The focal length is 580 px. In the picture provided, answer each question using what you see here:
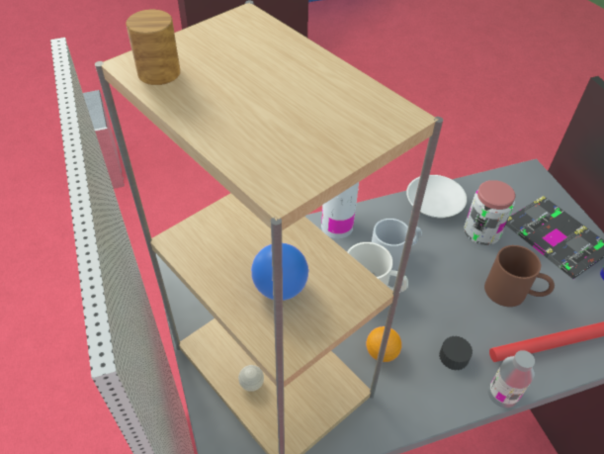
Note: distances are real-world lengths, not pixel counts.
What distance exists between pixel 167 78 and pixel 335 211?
629mm

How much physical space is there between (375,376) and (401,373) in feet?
0.356

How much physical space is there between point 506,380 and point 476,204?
371mm

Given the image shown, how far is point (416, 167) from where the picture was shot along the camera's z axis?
254.8 cm

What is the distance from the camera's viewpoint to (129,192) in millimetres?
2419

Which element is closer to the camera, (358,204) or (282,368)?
(282,368)

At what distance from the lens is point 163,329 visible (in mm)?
1984

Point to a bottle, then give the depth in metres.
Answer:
(512, 379), 0.924 metres

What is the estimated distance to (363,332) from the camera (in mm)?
1078

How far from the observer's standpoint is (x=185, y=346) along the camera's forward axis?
1.032 m

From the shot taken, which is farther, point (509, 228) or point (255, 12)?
point (509, 228)

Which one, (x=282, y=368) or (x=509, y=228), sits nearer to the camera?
(x=282, y=368)

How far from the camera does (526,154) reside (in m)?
2.615

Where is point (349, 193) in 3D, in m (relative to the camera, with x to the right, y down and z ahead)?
(0.092, -0.065, 1.132)

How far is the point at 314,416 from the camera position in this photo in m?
0.951

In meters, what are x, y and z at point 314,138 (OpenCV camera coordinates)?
(0.012, -0.080, 0.534)

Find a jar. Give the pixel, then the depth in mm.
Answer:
(489,212), 1147 mm

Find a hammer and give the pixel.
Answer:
(588, 332)

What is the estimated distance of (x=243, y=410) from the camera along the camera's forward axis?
0.955 meters

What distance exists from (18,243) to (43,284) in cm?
24.5
